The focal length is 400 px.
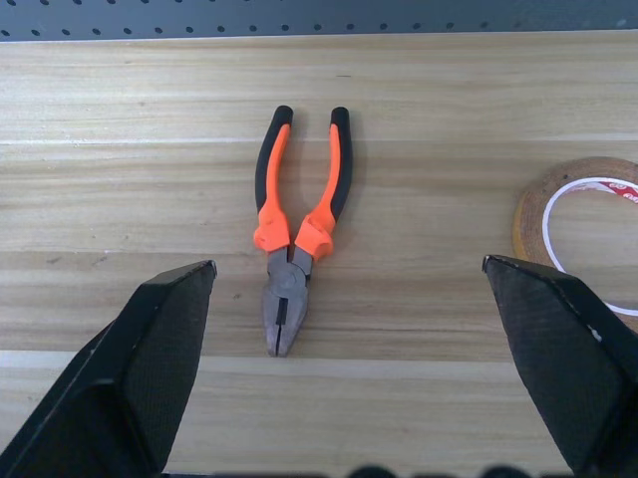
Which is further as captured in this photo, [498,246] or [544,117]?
[544,117]

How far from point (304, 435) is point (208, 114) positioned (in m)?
0.205

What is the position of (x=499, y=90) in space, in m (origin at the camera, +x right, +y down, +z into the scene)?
(0.127, -0.101, 0.266)

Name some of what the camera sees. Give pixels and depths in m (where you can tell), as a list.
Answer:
- orange-and-black pliers [272, 229]: 0.207 m
- yellow-tan tape ring [583, 234]

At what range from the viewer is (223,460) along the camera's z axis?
0.610ft

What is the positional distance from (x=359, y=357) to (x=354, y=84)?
18.1cm

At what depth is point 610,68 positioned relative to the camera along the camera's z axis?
0.270 m

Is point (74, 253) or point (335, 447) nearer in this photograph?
point (335, 447)

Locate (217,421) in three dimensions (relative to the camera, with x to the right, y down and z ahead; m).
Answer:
(-0.047, 0.090, 0.192)

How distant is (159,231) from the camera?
0.231m

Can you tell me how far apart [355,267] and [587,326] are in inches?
6.10

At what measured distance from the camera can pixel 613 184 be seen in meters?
0.228

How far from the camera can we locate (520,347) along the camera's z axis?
87 millimetres

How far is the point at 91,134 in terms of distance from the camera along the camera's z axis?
10.19 inches

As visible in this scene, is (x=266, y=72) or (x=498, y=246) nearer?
(x=498, y=246)

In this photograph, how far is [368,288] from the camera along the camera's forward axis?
0.704 ft

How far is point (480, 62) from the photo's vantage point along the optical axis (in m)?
0.277

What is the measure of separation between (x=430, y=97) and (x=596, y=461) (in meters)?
0.243
